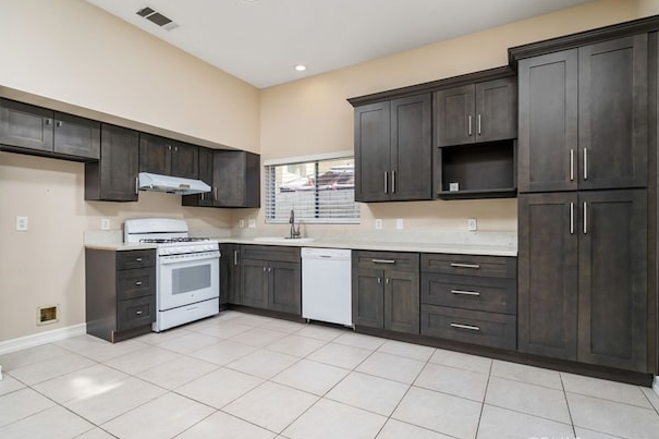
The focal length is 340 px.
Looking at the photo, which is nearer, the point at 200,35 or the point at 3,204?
the point at 3,204

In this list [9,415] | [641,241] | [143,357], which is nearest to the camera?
[9,415]

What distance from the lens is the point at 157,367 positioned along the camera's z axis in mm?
2693

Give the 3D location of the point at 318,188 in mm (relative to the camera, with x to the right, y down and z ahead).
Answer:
(-151, -412, 4649)

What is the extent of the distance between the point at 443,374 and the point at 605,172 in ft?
6.23

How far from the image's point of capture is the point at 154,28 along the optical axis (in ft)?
11.4

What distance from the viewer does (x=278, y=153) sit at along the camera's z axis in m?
4.95

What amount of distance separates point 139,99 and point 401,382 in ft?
11.8

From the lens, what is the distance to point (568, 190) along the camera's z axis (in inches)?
104

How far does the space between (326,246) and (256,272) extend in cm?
106

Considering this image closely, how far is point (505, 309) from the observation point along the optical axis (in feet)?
9.37

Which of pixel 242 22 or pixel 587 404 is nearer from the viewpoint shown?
pixel 587 404

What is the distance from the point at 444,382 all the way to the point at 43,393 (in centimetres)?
276

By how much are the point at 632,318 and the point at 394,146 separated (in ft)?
7.80

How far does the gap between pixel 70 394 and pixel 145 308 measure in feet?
4.03

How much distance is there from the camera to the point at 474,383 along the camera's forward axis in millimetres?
2471

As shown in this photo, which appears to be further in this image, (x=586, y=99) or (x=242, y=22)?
(x=242, y=22)

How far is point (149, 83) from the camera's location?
11.8 feet

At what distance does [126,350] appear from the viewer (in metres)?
3.05

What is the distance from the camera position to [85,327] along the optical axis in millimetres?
3500

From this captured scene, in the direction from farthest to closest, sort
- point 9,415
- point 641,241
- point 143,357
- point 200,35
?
point 200,35
point 143,357
point 641,241
point 9,415

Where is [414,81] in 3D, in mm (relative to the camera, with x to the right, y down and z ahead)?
(964, -1574, 3938)

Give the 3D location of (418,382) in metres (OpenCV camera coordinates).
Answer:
(0.64, 1.18, 2.48)
